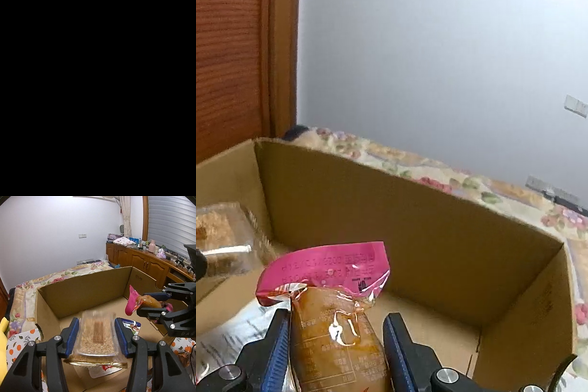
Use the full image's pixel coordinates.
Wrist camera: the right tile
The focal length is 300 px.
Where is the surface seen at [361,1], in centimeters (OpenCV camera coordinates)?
(-13.4, -131.8, 167.2)

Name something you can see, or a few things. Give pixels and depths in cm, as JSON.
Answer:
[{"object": "pink meat snack", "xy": [338, 345], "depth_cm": 8.9}]

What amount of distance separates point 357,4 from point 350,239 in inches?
76.85

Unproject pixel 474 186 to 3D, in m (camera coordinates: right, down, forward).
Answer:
(0.340, -0.048, 1.182)

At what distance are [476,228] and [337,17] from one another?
203.7cm

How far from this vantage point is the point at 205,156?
0.890 m

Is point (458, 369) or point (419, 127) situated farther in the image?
point (419, 127)

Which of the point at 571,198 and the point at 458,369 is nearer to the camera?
the point at 458,369

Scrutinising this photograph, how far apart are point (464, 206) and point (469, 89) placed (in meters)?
1.745

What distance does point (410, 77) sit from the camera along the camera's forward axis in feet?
6.073

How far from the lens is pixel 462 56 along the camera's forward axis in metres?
1.678

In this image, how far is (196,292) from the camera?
0.225 m

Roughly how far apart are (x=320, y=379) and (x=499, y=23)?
194.0 centimetres

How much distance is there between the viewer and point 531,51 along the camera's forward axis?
151.0 cm

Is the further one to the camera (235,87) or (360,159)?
(360,159)

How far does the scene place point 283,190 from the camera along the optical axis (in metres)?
0.293

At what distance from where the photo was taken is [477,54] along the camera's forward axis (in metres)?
1.641

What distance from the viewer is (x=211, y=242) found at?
0.123m
